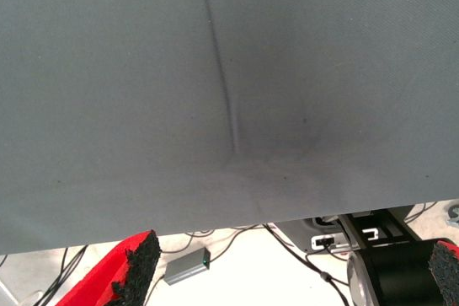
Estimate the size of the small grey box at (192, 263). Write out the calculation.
True size ≈ 22.5 cm
Opposite edges: (163, 276), (209, 256)
Apparent size = √((209 - 163)² + (276 - 256)²) = 50 px
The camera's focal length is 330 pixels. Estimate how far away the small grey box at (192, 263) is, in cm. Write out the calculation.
Distance from the camera = focal length · true size / apparent size = 330 · 22.5 / 50 = 148.5 cm
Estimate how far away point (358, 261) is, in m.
0.543
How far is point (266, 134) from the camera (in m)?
0.216
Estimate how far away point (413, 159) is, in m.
0.234
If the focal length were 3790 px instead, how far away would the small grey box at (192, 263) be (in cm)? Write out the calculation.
Distance from the camera = focal length · true size / apparent size = 3790 · 22.5 / 50 = 1705.5 cm
